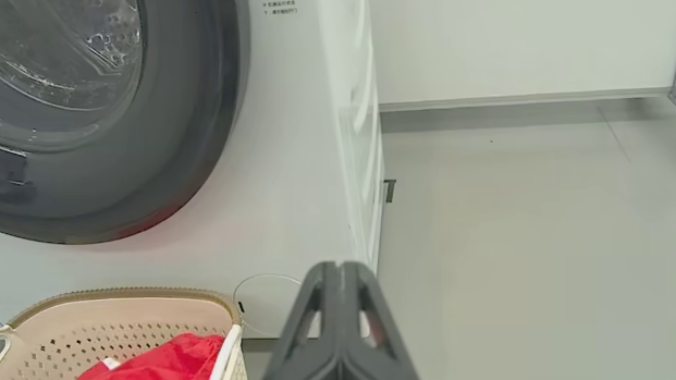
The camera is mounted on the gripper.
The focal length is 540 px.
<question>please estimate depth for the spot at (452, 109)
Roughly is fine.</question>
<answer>128 cm</answer>
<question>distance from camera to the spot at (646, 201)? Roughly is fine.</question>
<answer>90 cm</answer>
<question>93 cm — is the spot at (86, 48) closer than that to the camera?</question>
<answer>Yep</answer>
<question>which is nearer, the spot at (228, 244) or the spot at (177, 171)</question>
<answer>The spot at (177, 171)</answer>
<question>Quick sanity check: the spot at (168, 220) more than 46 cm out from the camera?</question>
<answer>Yep</answer>
